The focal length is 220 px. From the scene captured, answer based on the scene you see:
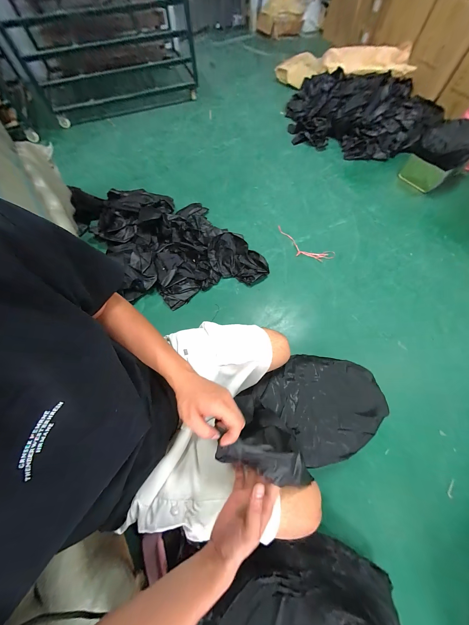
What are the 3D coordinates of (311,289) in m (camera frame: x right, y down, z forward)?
(0.400, -0.118, 1.122)

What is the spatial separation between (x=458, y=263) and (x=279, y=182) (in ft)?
3.702

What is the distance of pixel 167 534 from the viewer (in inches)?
27.68

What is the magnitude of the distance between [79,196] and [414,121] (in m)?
2.191

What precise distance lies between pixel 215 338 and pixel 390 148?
1.862 m

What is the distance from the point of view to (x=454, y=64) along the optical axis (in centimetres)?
152.5

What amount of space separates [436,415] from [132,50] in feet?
10.472

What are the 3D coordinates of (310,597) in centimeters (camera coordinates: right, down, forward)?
(18.0, 67.7, 51.2)

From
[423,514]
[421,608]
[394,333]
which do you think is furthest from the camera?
[394,333]

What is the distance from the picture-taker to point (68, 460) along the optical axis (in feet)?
0.803

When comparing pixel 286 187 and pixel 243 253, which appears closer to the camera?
pixel 243 253

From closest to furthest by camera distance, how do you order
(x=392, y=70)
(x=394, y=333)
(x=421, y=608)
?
(x=421, y=608), (x=394, y=333), (x=392, y=70)

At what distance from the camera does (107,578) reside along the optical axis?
457mm

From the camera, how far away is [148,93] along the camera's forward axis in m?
1.733

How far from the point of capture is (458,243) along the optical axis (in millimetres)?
1216

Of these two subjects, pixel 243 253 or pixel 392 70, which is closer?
pixel 243 253

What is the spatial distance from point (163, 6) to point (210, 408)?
2.803 meters

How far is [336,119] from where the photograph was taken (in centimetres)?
152.2

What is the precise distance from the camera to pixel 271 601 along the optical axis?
530mm

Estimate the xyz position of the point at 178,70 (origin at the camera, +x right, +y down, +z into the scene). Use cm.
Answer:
(-43.3, -188.0, 167.4)

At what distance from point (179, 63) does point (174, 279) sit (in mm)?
1817

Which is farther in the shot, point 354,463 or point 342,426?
point 354,463

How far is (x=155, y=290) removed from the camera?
1085mm
